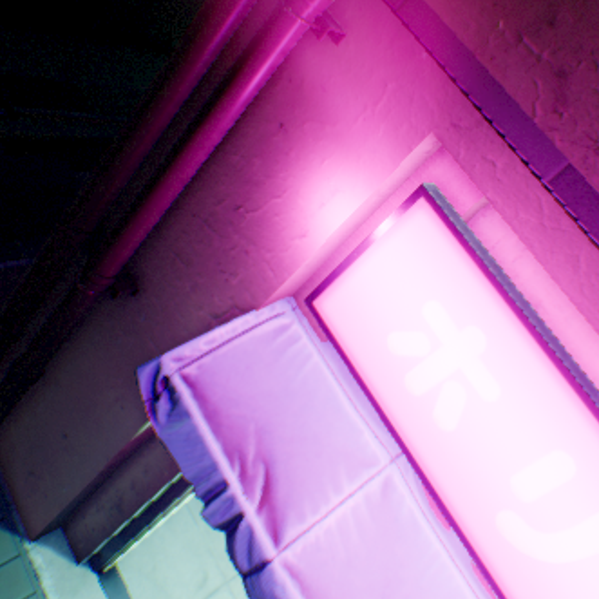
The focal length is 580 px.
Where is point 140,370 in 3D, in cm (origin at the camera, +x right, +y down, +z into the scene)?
(-91, 37, 375)

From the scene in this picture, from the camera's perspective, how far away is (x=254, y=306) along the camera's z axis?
396cm

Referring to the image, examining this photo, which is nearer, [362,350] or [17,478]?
[362,350]

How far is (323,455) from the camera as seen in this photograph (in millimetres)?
3773

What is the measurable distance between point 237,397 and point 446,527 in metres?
1.50

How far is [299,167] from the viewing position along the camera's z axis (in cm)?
352

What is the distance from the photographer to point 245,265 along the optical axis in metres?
3.95

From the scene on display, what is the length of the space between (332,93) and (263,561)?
2.58 meters

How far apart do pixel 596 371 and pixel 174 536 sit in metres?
5.19

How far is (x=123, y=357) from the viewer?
4918 millimetres

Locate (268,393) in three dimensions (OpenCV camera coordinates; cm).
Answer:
(-16, 55, 388)

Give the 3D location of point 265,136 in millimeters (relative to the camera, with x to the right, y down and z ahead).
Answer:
(-212, -1049, 3645)

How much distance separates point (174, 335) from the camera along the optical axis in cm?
450

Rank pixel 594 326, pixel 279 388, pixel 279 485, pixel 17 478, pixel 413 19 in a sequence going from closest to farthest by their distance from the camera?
pixel 594 326 → pixel 413 19 → pixel 279 485 → pixel 279 388 → pixel 17 478

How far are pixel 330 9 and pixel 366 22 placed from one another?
0.89 ft

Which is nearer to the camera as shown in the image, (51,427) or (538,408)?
(538,408)

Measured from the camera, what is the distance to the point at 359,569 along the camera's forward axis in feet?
11.6

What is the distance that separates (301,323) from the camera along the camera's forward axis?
4.02m

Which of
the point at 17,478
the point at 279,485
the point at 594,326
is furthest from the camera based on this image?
the point at 17,478

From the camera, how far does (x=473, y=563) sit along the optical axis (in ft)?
12.2

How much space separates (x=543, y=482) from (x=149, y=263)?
306 cm

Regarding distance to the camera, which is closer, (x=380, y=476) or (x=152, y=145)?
(x=380, y=476)

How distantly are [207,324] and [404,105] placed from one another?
6.93 ft
